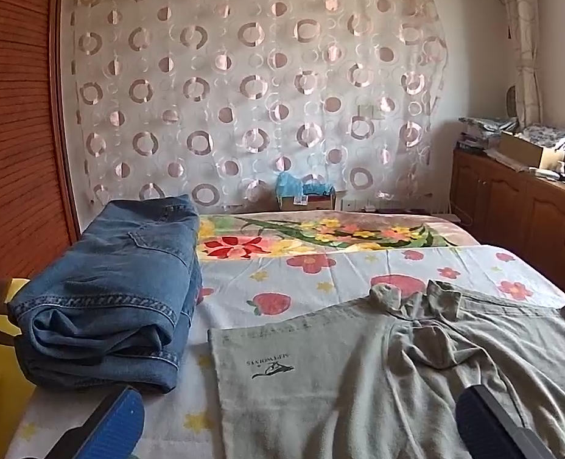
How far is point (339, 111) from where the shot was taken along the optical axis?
194.8 centimetres

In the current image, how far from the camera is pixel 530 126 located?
1663 millimetres

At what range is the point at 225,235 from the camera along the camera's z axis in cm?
125.2

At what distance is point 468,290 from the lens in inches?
16.33

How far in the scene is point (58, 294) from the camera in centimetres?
25.9

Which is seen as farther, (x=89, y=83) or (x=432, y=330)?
(x=89, y=83)

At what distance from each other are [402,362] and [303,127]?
5.878 ft

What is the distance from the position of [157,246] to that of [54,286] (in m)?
0.107

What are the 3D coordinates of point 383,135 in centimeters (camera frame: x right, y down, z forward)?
(54.7, -53.2, 199.5)

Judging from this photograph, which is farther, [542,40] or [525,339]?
[542,40]

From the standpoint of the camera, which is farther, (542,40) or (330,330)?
(542,40)

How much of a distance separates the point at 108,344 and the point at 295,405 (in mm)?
148

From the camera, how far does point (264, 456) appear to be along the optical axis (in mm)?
213

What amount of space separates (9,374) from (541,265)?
1.810 metres

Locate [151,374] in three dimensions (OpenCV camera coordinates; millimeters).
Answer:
(-99, 106, 255)

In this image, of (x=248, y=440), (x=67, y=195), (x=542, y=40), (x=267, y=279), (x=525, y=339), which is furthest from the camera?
(x=542, y=40)

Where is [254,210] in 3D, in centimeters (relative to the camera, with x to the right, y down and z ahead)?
(-15.2, -10.3, 207.6)

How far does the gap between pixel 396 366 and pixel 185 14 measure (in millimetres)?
2012

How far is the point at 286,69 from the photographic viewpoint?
6.092 ft

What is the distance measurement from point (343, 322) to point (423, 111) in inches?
75.56

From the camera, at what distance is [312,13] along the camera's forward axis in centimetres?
176.5

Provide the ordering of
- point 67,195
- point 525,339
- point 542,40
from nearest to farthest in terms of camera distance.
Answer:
1. point 525,339
2. point 67,195
3. point 542,40

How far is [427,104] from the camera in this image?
194.6cm
